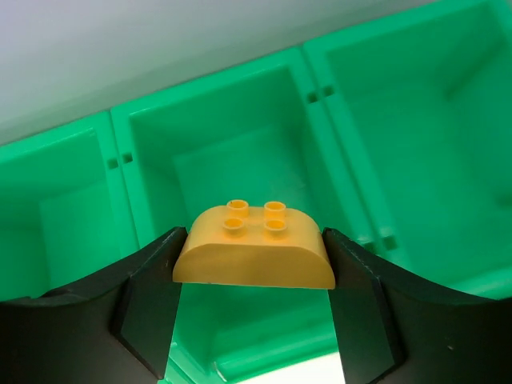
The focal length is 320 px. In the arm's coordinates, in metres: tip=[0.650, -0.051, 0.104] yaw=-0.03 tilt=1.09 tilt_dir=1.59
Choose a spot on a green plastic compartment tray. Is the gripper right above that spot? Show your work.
Green plastic compartment tray: pixel (414, 82)
Spot straight below the gripper: (253, 234)
Error right in the picture ~ 0.118 m
Error up in the picture ~ 0.126 m
Picture right, in the arm's axes = (cos(yaw), sin(yaw)) = (cos(-0.03), sin(-0.03)) = (1.000, -0.030)
Picture up, in the arm's axes = (-sin(yaw), cos(yaw)) = (0.030, 1.000)
Move = error right * picture right + error up * picture up = 0.118 * (1.000, -0.030) + 0.126 * (0.030, 1.000) = (0.122, 0.122) m
Target = tip + move = (0.650, -0.051) + (0.122, 0.122) = (0.772, 0.071) m
Distance to move = sqrt(0.122**2 + 0.122**2) = 0.173 m
Lined up (within 0.02 m)? 0.173 >= 0.02, so no
